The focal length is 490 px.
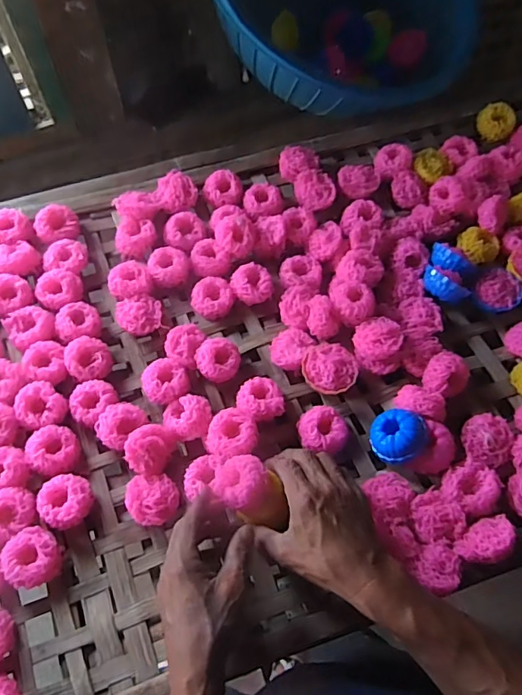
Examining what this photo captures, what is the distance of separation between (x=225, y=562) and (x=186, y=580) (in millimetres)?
40

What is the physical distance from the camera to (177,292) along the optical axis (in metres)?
0.624

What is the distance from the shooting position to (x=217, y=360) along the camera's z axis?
0.561m

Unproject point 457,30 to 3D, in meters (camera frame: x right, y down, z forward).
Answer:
(0.301, -0.484, 0.792)

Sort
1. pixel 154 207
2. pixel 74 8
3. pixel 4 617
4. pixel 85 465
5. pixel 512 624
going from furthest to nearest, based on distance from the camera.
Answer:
pixel 512 624, pixel 74 8, pixel 154 207, pixel 85 465, pixel 4 617

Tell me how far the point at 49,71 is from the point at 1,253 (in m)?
0.347

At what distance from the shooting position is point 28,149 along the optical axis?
2.767 ft

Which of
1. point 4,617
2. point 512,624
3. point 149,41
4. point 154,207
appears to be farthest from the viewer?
point 512,624

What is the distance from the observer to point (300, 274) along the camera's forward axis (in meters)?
0.626

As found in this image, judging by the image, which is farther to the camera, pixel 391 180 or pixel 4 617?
pixel 391 180

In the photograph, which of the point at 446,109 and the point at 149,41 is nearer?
the point at 446,109

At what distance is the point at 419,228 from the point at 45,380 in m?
0.495

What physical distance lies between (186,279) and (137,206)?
0.382 feet

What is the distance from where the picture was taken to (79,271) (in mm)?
614

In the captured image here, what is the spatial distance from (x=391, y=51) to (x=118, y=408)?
71.7cm

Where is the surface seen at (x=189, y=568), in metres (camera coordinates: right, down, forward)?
(-0.059, 0.182, 0.389)

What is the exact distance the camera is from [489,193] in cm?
67.2

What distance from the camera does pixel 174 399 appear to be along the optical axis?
542 millimetres

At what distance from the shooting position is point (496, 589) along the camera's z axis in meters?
1.236

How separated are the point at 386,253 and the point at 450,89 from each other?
35.0 centimetres

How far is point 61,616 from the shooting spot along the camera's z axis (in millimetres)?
446

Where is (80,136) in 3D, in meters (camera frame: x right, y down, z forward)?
(-0.312, -0.362, 0.860)

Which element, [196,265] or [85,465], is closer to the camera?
[85,465]
